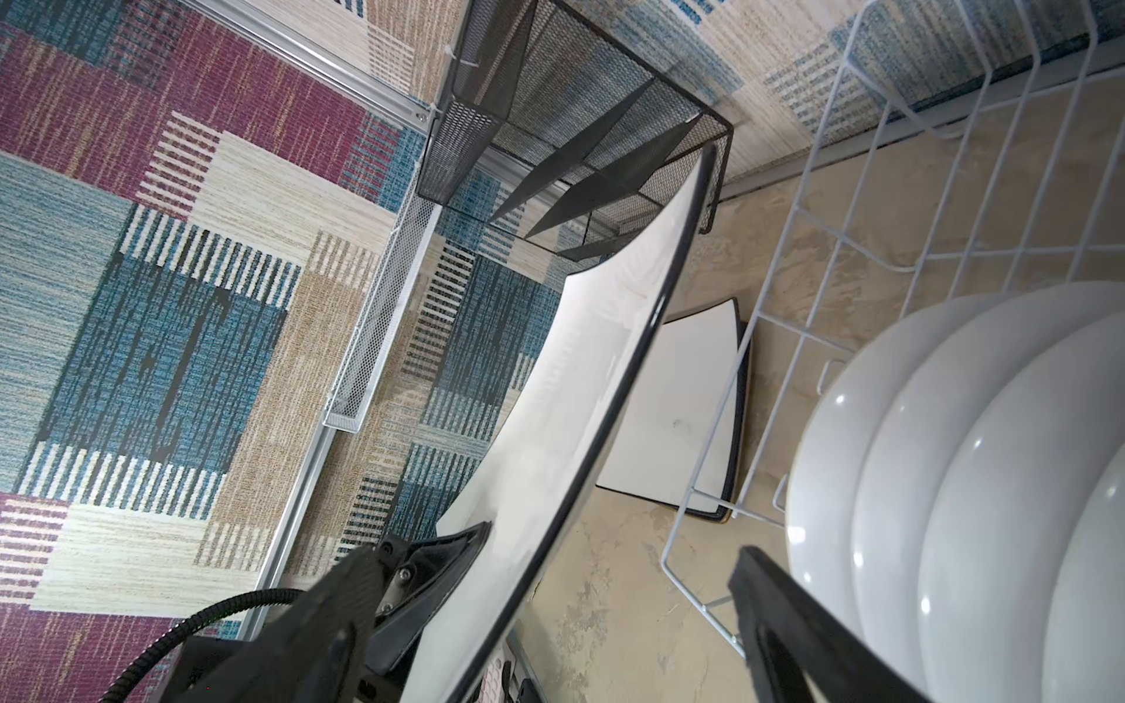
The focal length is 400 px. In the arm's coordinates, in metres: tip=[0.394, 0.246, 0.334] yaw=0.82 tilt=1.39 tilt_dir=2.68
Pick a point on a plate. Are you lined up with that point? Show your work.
Plate: pixel (998, 608)
Where the gripper would land if lowered vertically: (876, 635)
Gap right in the image ≈ 0.042 m
Gap up in the image ≈ -0.001 m
Image right, in the arm's axes = (cos(yaw), sin(yaw)) = (cos(0.82), sin(0.82)) = (0.682, 0.731)
Image up, in the arm's axes = (-sin(yaw), cos(yaw)) = (-0.731, 0.682)
Move = gap right × image right + gap up × image up = 0.042 × (0.682, 0.731) + (-0.001) × (-0.731, 0.682) = (0.029, 0.030) m
New position = tip + move = (0.394, 0.246) + (0.029, 0.030) = (0.423, 0.276) m
Distance to move = √(0.029² + 0.030²) = 0.042 m
Lined up (within 0.02 m)? 0.042 ≥ 0.02, so no
